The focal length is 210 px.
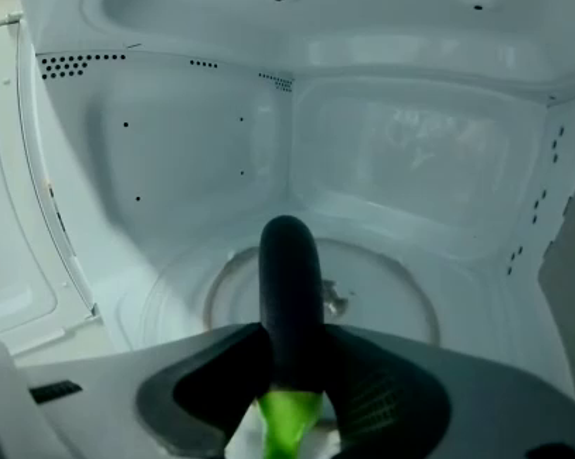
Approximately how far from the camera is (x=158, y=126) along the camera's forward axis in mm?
156

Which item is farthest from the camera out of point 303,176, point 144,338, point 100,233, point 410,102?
point 303,176

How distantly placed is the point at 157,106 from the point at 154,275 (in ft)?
0.474

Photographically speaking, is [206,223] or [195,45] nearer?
[195,45]

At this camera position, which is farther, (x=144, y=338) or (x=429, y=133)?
(x=429, y=133)

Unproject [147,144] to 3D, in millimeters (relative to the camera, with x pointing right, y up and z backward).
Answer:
(-119, 71, -154)

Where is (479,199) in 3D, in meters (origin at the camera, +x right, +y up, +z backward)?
(0.198, 0.030, -0.172)

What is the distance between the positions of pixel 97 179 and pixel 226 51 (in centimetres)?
14.8

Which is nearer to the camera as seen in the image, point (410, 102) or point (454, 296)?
point (454, 296)

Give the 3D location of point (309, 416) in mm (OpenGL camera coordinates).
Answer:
(10, -88, -82)

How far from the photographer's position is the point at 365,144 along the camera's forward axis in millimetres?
231

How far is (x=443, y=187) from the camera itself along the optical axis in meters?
0.197

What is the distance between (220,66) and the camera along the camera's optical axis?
162 mm

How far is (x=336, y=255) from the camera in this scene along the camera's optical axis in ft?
0.651

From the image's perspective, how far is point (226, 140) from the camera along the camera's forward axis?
0.221 meters

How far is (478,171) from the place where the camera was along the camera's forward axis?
165 millimetres

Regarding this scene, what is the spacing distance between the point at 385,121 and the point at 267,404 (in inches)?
10.45

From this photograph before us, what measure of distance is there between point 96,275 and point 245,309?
0.421 feet

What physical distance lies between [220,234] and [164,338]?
0.127 m

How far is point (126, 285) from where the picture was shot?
0.151 metres

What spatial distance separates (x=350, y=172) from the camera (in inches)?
10.15

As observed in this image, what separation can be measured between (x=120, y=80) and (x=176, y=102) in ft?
0.176

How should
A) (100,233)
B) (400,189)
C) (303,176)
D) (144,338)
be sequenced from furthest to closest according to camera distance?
(303,176)
(400,189)
(100,233)
(144,338)
